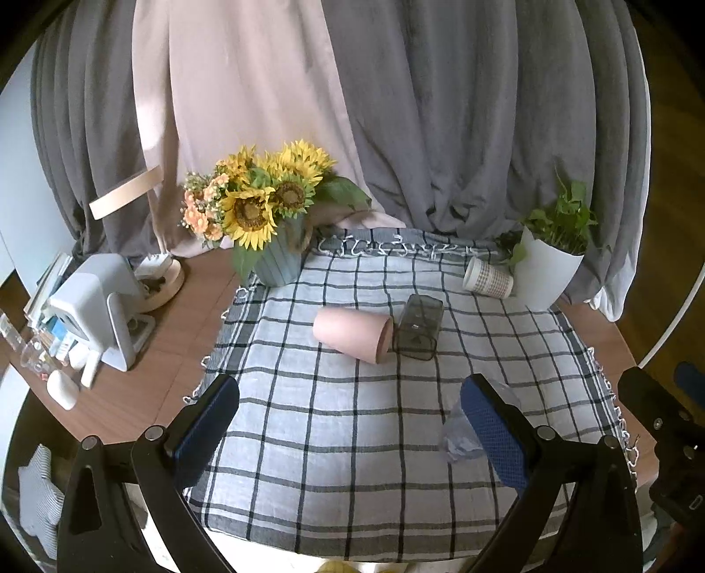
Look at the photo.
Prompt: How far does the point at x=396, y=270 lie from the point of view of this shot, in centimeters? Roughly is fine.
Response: 56 centimeters

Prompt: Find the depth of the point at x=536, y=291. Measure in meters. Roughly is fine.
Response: 0.44 meters

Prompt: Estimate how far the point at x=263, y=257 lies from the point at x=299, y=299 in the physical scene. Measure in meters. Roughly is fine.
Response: 0.10 meters

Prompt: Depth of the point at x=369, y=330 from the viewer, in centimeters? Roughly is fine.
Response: 36 centimeters

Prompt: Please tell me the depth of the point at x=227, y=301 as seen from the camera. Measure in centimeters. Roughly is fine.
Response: 51 centimeters

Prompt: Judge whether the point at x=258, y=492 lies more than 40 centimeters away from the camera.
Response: No

